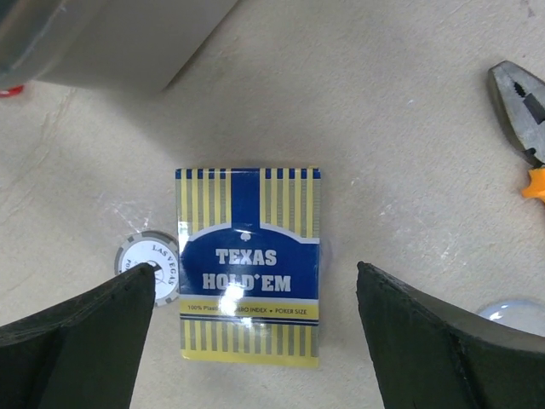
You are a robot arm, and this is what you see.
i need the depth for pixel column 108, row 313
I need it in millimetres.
approx. 100 mm

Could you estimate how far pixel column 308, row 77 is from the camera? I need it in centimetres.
approx. 17.7 cm

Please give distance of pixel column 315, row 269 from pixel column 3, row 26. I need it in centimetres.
approx. 13.4 cm

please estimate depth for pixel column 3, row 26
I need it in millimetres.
approx. 69 mm

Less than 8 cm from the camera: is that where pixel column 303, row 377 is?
no

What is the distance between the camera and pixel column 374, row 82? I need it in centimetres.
approx. 17.5 cm

